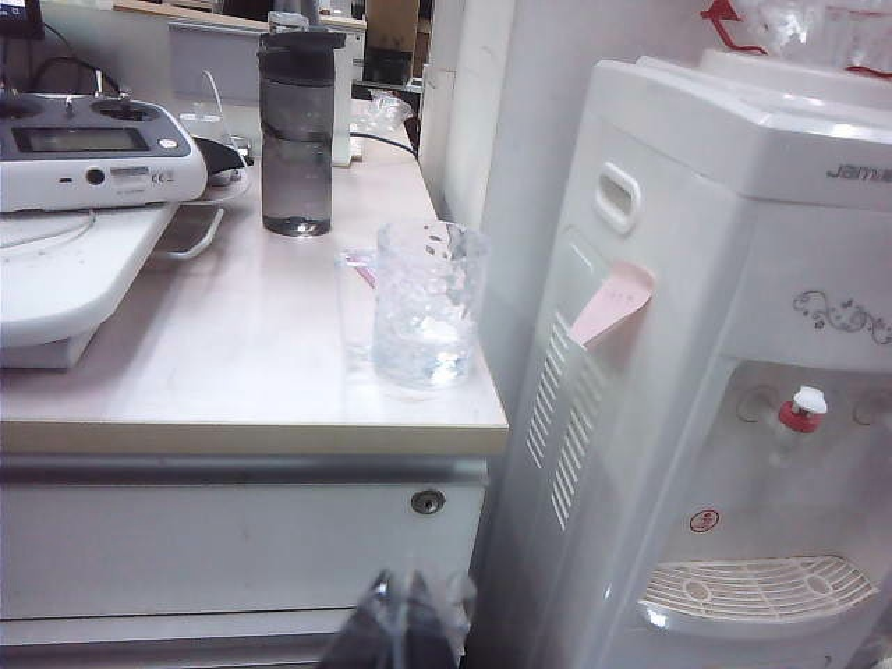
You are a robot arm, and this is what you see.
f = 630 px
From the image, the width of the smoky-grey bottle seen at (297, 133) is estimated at 3 inches.
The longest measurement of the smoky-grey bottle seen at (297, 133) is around 8 inches.
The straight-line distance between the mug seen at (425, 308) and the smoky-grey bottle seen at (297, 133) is 11 inches.
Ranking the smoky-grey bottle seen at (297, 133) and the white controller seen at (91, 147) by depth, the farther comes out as the smoky-grey bottle.
